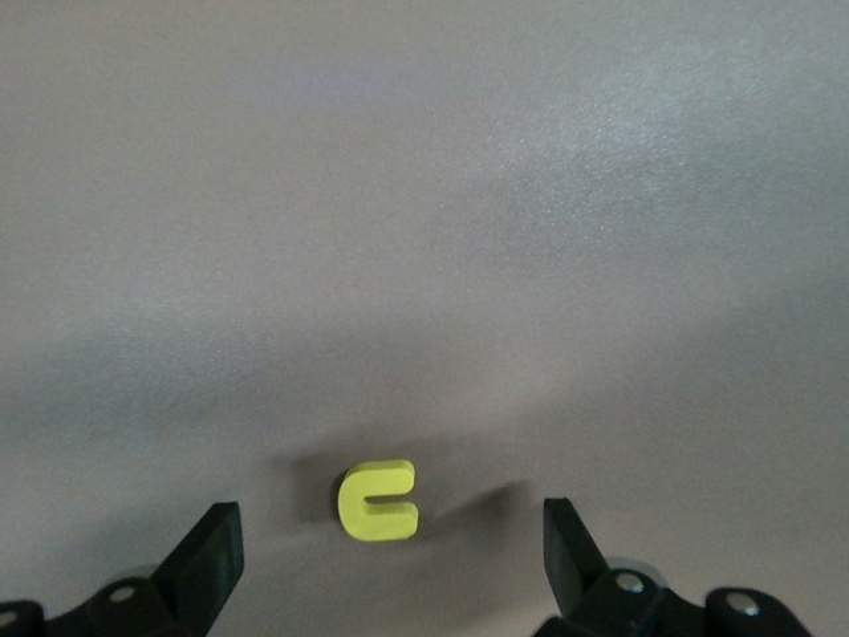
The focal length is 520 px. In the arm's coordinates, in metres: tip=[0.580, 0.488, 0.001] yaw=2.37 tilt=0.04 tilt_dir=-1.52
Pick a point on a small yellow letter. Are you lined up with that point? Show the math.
Small yellow letter: at (393, 520)
Spot straight below the gripper: (393, 507)
Error right in the image ≈ 0.000 m
Error up in the image ≈ -0.003 m
Image right, in the arm's axes = (cos(yaw), sin(yaw)) = (cos(2.37), sin(2.37)) = (-0.717, 0.697)
Image up, in the arm's axes = (-sin(yaw), cos(yaw)) = (-0.697, -0.717)
Move = error right × image right + error up × image up = 0.000 × (-0.717, 0.697) + (-0.003) × (-0.697, -0.717) = (0.002, 0.002) m
New position = tip + move = (0.580, 0.488) + (0.002, 0.002) = (0.582, 0.490) m
Distance to move = √(0.002² + 0.002²) = 0.003 m
Lined up (within 0.02 m)? 0.003 < 0.02, so yes
